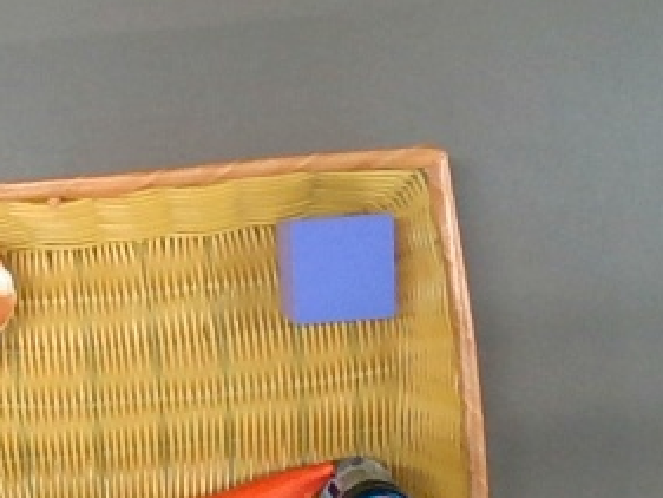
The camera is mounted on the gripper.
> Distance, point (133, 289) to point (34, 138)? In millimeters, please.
roughly 116 mm
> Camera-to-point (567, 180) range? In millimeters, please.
roughly 630 mm
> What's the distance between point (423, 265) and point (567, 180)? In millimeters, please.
roughly 125 mm
